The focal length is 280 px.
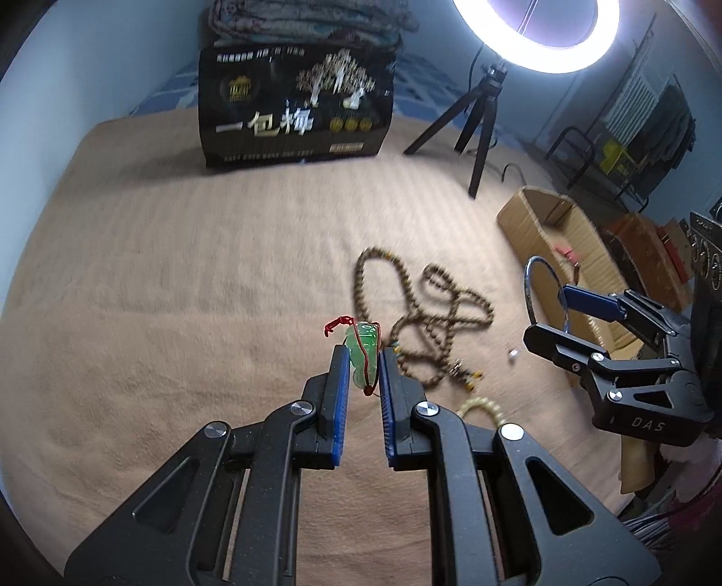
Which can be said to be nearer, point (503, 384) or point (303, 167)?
point (503, 384)

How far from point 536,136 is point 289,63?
2235 mm

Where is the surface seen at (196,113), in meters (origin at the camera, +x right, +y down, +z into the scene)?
(-0.279, -0.288, 0.341)

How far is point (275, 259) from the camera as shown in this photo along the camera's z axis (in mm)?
240

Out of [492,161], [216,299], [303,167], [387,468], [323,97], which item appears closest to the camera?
[387,468]

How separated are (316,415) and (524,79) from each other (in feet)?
7.003

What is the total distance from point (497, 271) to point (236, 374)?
28.9 cm

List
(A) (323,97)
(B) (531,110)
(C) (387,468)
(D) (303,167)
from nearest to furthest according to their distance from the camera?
(C) (387,468), (A) (323,97), (D) (303,167), (B) (531,110)

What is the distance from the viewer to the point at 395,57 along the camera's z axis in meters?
0.261

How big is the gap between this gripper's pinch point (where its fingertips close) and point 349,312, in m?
0.101

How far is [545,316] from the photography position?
0.284 m

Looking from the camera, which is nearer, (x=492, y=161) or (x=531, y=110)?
(x=492, y=161)

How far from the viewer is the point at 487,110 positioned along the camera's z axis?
0.998 ft

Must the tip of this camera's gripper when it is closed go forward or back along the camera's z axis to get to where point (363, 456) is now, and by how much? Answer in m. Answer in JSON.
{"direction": "forward", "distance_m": 0.042}

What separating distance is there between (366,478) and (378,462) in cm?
1.5

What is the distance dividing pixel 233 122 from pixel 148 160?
0.152 m

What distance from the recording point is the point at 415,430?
73 mm

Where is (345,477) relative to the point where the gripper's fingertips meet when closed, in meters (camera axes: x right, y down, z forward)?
(-0.011, 0.102, 0.031)

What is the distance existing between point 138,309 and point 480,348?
31.1cm

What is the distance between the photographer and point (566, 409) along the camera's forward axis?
226 millimetres

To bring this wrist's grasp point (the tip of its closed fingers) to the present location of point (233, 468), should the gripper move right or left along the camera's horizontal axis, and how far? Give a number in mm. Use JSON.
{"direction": "left", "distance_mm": 35}

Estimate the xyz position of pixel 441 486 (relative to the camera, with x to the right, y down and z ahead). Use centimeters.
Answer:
(1.8, 4.4, 4.7)

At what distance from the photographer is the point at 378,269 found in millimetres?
261

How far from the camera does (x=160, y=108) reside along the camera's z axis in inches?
14.75

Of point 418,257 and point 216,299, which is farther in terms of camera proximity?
point 418,257

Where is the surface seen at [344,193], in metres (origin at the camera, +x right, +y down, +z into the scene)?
(-0.019, -0.104, 0.307)

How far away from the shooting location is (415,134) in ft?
1.435
